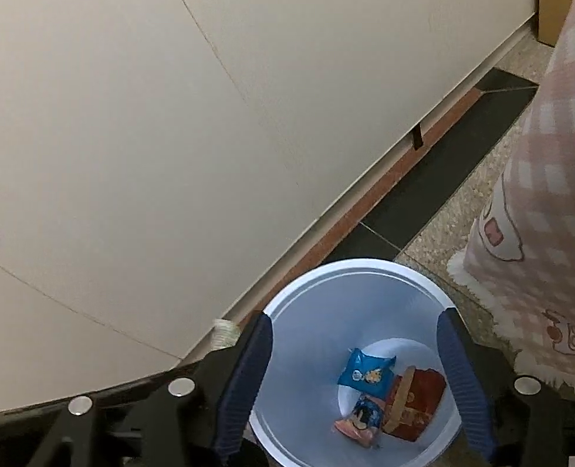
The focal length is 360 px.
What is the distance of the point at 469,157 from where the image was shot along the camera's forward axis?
2.261 feet

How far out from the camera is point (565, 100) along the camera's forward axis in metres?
0.086

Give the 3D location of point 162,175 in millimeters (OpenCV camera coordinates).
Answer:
(-162, -72, 441)

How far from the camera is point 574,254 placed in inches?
4.90

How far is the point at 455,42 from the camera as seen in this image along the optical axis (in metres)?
0.617

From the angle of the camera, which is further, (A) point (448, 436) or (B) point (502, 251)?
(A) point (448, 436)

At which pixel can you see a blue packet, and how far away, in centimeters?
(368, 372), 53.4 centimeters

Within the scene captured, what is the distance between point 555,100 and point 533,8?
41.46 inches

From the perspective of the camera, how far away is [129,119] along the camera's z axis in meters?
0.375

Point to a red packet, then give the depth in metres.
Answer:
[413, 406], 0.460 metres

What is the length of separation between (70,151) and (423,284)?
1.345 ft

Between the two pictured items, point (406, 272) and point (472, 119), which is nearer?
point (406, 272)

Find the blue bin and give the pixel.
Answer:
(352, 461)

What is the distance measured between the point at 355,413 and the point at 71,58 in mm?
603

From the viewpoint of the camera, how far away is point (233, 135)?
18.52 inches

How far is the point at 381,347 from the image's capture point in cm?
55.1

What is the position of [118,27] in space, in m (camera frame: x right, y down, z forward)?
(-0.188, -0.209, 0.306)

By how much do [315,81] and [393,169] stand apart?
0.305 metres

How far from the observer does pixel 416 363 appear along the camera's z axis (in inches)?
20.13
